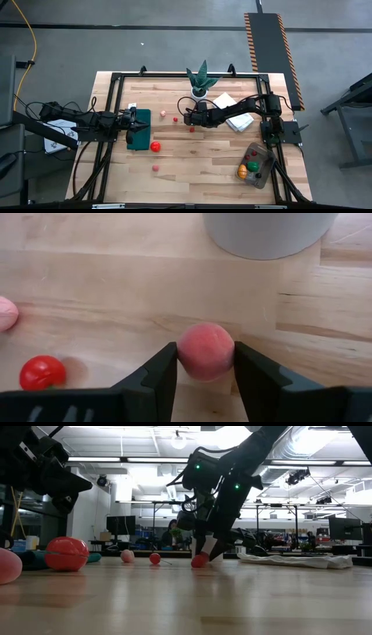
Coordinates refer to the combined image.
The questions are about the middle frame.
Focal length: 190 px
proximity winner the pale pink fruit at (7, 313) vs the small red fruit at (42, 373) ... small red fruit
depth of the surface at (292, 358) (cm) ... 11.1
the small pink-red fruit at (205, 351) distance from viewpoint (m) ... 0.094
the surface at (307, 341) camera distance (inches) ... 4.4
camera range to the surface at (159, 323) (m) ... 0.136
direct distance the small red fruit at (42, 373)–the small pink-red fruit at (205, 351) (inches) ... 4.5
